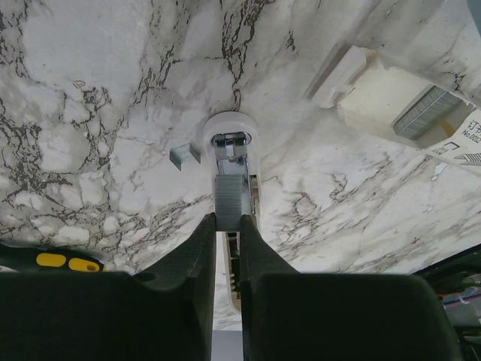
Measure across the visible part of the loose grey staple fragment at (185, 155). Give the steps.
Physical size ≈ 1.5 cm
Endpoints: (170, 161), (198, 152)
Apparent size = √((198 - 170)² + (161 - 152)²) = 29 px
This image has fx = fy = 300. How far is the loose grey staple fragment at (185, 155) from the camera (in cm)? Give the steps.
Distance = focal length × physical size / apparent size = 300 × 1.5 / 29 = 15.5 cm
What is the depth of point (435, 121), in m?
0.143
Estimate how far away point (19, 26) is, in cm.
10.3
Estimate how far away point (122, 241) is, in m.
0.230
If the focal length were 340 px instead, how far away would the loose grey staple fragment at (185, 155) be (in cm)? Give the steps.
Distance = focal length × physical size / apparent size = 340 × 1.5 / 29 = 17.6 cm
